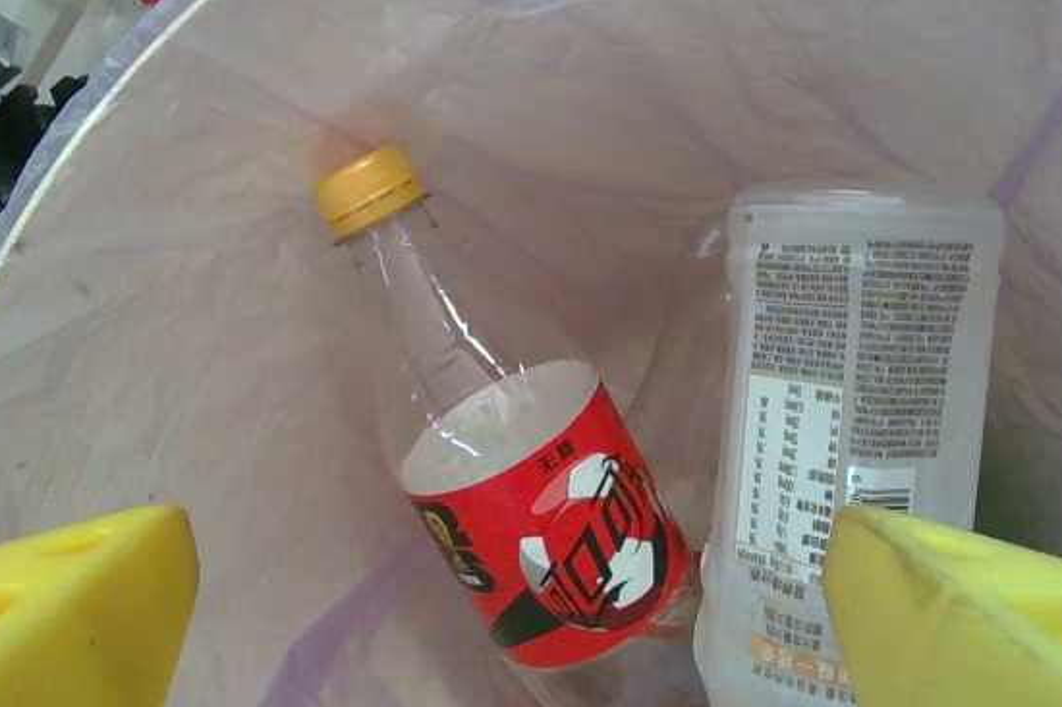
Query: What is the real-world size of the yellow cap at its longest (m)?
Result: 0.029 metres
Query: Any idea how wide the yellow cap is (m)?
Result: 0.018 metres
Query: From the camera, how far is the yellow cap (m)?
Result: 0.215 metres
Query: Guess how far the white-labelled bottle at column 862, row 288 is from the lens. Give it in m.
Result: 0.182 metres
